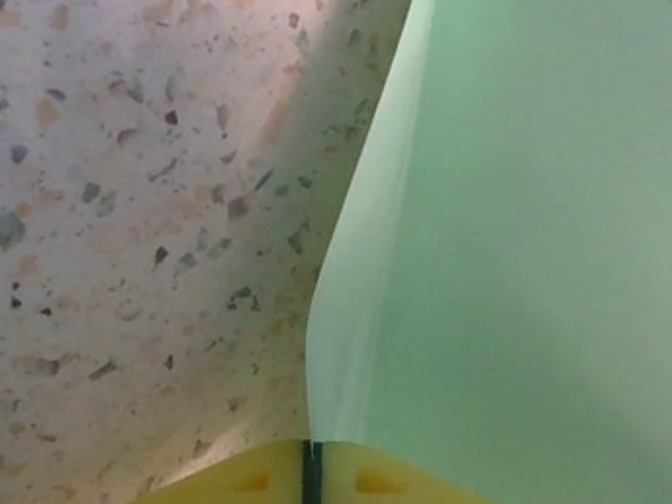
- Camera-to-spot at pixel (332, 53) range? A rough figure will do. Tell me briefly.
- Around 96 millimetres.
- Camera-to-spot at pixel (533, 100) range? A rough figure will do. Tell me briefly.
- Around 98 millimetres.
- Camera-to-spot at pixel (196, 438) range? A rough figure will do. Tell me briefly.
- Around 100 millimetres.
